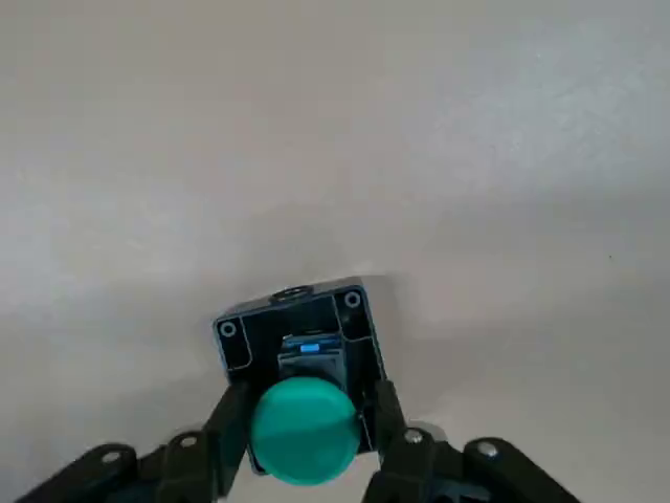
### the green button near column 303, row 429 relative to the jaws, all three axes please
Roughly is fine. Reply in plain English.
0 cm left, 1 cm down and 1 cm back in the hand's frame.

